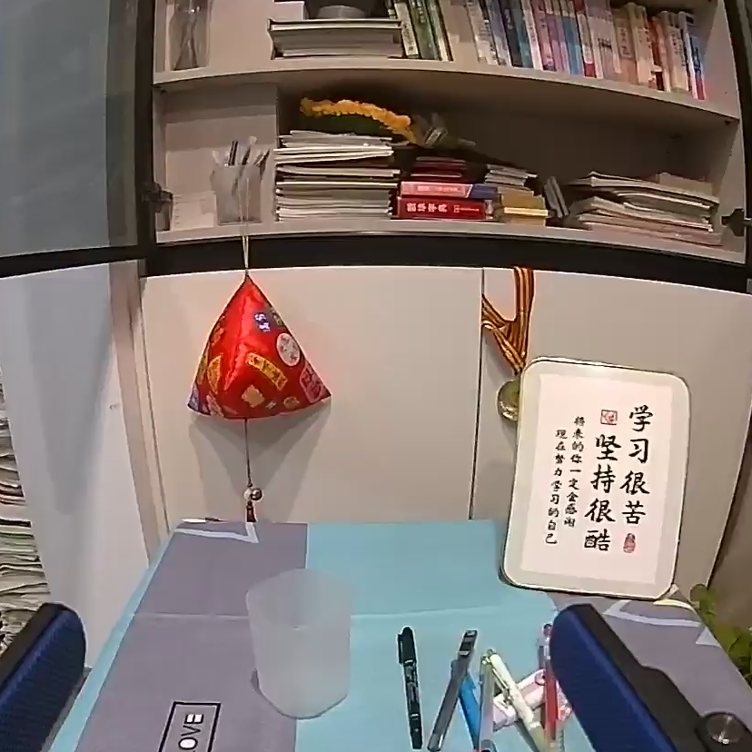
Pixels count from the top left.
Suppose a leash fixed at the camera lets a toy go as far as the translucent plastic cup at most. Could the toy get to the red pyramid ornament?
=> No.
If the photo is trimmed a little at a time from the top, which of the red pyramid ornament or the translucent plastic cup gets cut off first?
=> The red pyramid ornament.
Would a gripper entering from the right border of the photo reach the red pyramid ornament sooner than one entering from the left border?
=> No.
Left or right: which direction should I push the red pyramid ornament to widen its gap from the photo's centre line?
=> Left.
